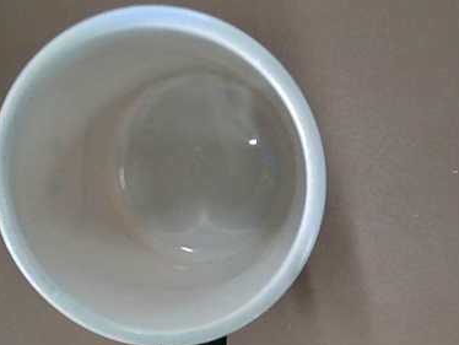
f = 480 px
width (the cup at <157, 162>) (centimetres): 9.9
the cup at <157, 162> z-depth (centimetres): 21.8
